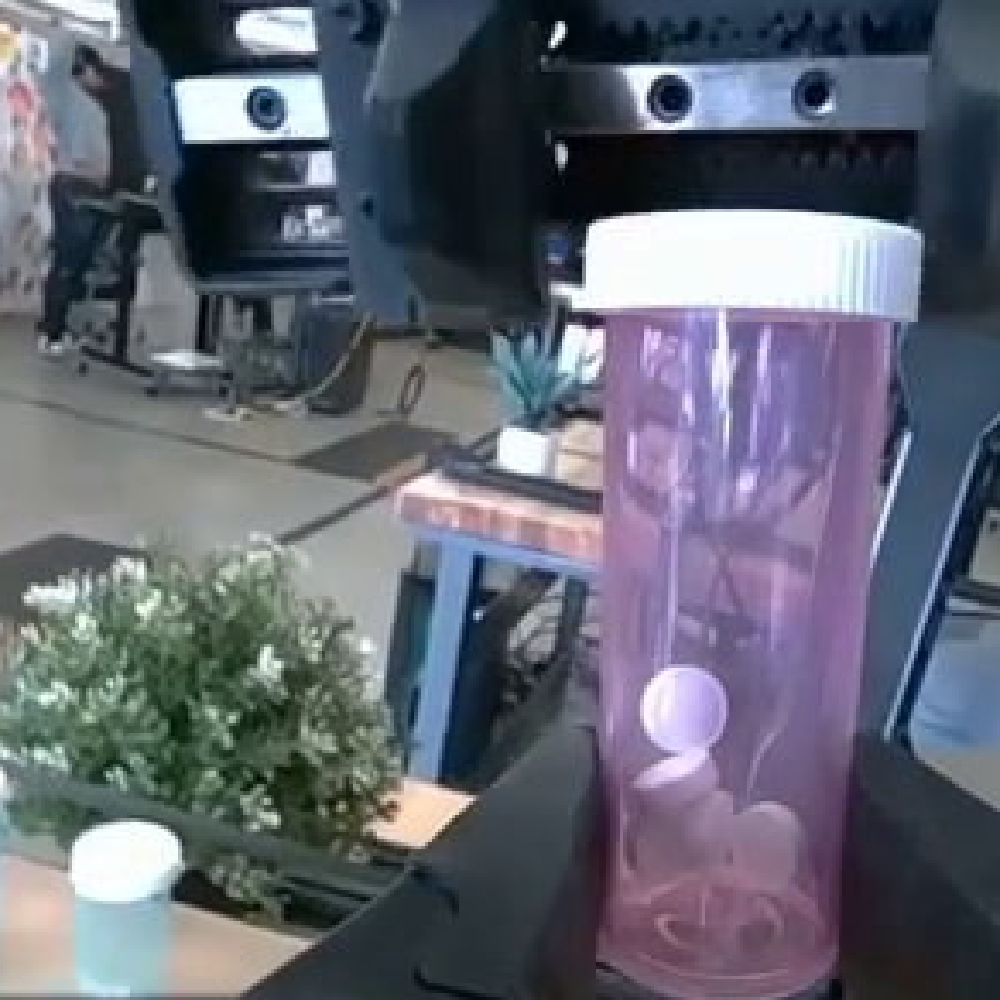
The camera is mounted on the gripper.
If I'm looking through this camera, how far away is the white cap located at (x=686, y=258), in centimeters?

8.5 centimeters.

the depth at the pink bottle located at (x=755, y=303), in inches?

3.3 inches, roughly.

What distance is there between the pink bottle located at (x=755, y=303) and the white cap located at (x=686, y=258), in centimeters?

Somewhere around 0.6 centimeters.

